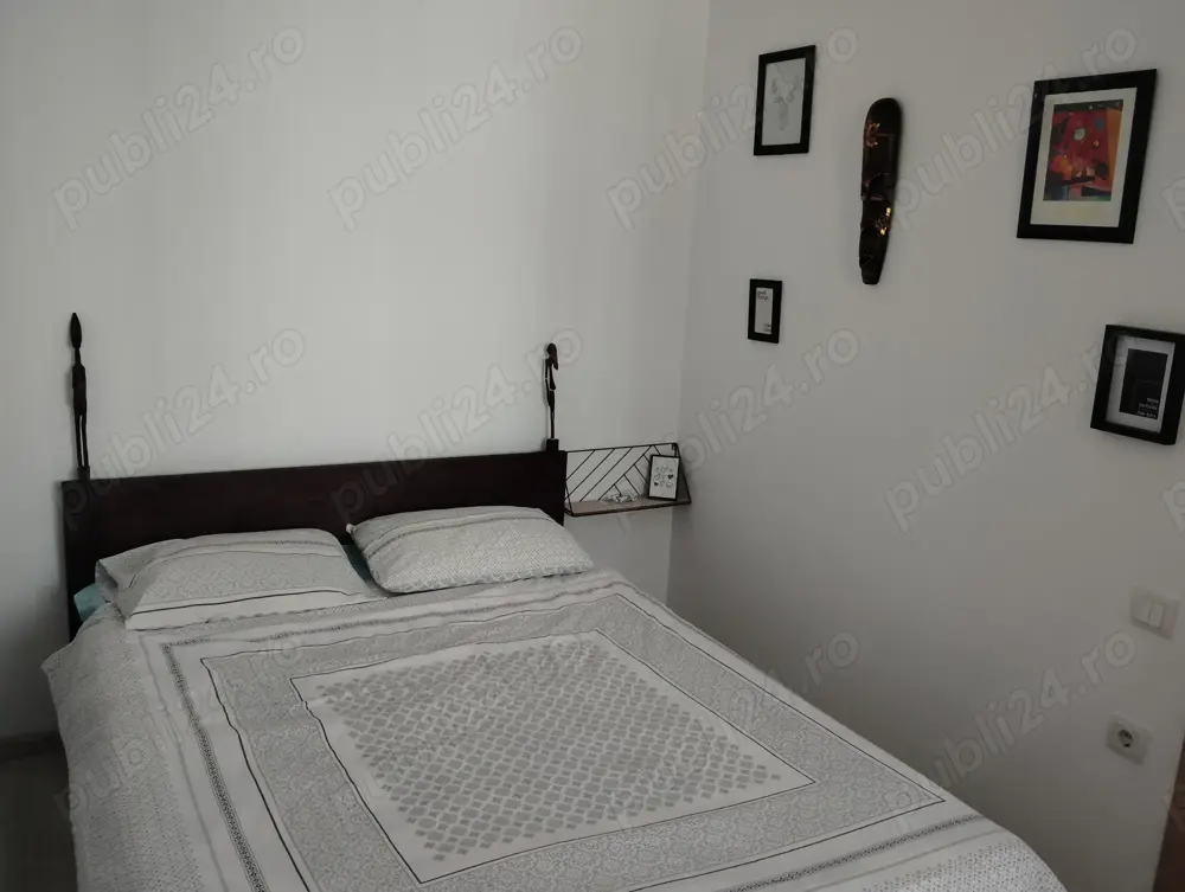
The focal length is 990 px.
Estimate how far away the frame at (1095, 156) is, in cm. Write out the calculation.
Edge pixels: (1096, 75), (1076, 241)
Actual size ~ 37.6 cm
Size in pixels = sqrt((1096 - 1076)**2 + (241 - 75)**2) = 167 px
Distance = focal length * actual size / size in pixels = 990 * 37.6 / 167 = 222.9 cm
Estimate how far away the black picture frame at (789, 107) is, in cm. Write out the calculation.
Edge pixels: (787, 49), (780, 155)
Actual size ~ 33.1 cm
Size in pixels = sqrt((787 - 780)**2 + (155 - 49)**2) = 106 px
Distance = focal length * actual size / size in pixels = 990 * 33.1 / 106 = 309.1 cm
